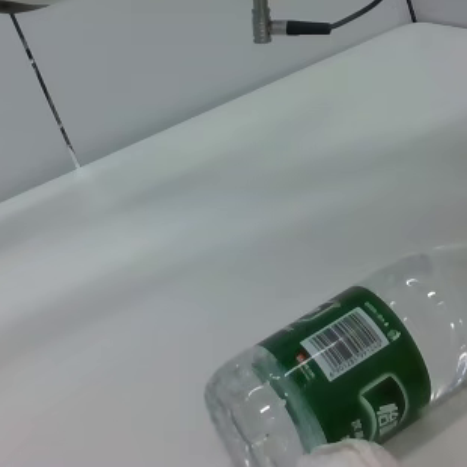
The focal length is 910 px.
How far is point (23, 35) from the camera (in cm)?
89.0
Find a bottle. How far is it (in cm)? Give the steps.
Location: (353, 372)
Edge pixels: (355, 286), (427, 406)
Size in the image = √((427 - 355)² + (406 - 286)²) = 140 px
Physical size ≈ 5.8 cm
Depth = focal length · physical size / size in the image = 910 · 5.8 / 140 = 37.7 cm
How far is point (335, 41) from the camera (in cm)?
100.6
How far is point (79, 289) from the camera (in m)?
0.660
